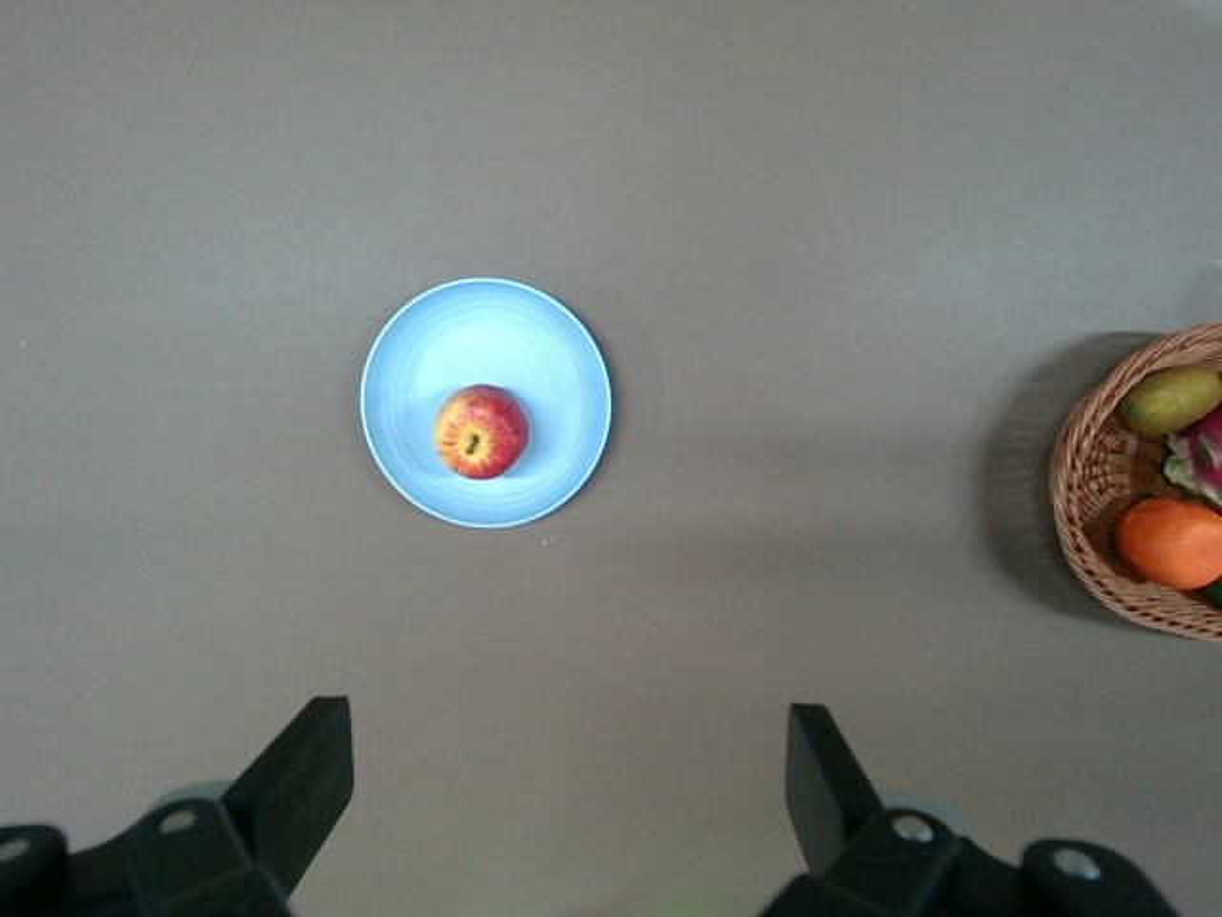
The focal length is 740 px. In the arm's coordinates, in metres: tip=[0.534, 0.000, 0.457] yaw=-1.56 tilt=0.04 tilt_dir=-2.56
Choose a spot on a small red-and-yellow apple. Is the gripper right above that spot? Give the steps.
Small red-and-yellow apple: pixel (482, 430)
Spot straight below the gripper: (595, 476)
Error right in the image ≈ -0.083 m
Error up in the image ≈ 0.044 m
Image right, in the arm's axes = (cos(yaw), sin(yaw)) = (cos(-1.56), sin(-1.56)) = (0.011, -1.000)
Image up, in the arm's axes = (-sin(yaw), cos(yaw)) = (1.000, 0.011)
Move = error right × image right + error up × image up = -0.083 × (0.011, -1.000) + 0.044 × (1.000, 0.011) = (0.043, 0.083) m
Goal = tip + move = (0.534, 0.000) + (0.043, 0.083) = (0.577, 0.083) m
Length of the move = √(0.043² + 0.083²) = 0.093 m
Lined up (within 0.02 m)? 0.093 ≥ 0.02, so no
